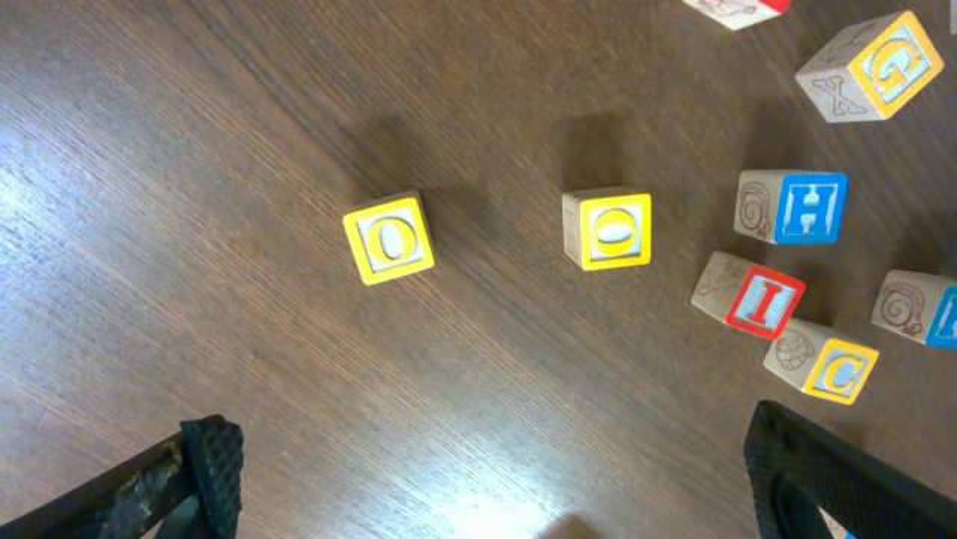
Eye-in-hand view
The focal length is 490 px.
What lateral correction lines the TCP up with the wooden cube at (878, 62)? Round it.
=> right: 16 centimeters
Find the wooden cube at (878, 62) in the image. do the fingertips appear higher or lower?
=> lower
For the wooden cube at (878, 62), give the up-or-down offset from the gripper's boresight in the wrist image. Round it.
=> up: 6 centimeters
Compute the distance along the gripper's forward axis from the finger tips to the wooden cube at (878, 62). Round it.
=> 14 centimeters
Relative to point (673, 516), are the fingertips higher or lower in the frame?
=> higher
